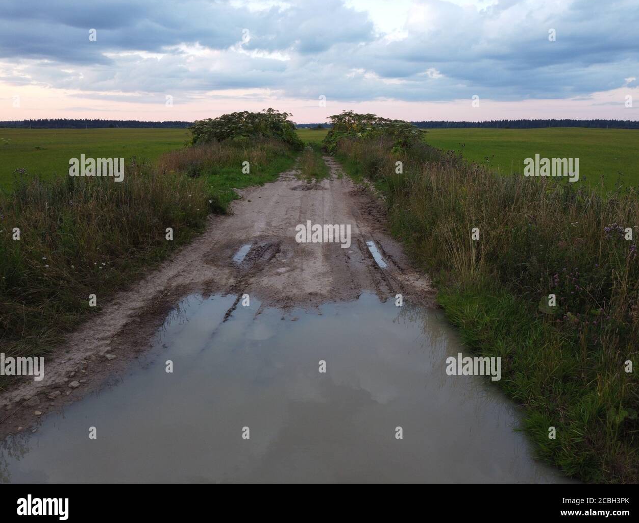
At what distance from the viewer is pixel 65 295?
6.14m

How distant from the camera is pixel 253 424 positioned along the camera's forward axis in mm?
3957

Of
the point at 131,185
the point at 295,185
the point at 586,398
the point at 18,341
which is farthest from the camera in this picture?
the point at 295,185

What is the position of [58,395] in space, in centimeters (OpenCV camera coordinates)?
(-247, 127, 443)

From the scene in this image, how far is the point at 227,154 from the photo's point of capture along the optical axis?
20376 millimetres

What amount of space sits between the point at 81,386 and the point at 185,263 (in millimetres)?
3973

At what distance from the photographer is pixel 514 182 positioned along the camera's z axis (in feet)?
29.0

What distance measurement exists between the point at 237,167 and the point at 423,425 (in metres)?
17.0

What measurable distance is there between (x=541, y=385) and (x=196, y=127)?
24085 mm

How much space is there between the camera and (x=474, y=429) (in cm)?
403

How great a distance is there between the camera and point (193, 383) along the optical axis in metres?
4.61

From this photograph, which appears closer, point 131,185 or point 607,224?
point 607,224

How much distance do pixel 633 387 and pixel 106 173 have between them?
9.47 meters

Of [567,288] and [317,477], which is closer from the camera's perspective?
[317,477]

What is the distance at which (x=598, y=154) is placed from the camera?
3289 centimetres

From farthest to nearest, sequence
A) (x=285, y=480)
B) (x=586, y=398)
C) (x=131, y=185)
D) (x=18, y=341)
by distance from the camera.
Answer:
(x=131, y=185) → (x=18, y=341) → (x=586, y=398) → (x=285, y=480)

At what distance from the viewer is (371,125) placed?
96.6 ft

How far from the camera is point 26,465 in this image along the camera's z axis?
3.52 m

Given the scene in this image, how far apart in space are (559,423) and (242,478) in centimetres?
266

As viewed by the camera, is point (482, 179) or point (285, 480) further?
point (482, 179)

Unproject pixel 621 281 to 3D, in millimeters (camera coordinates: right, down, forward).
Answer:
(3288, 222, 5031)

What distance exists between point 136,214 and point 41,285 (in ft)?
9.14

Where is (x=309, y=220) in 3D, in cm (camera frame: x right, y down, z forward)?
(-26, -104, 1169)
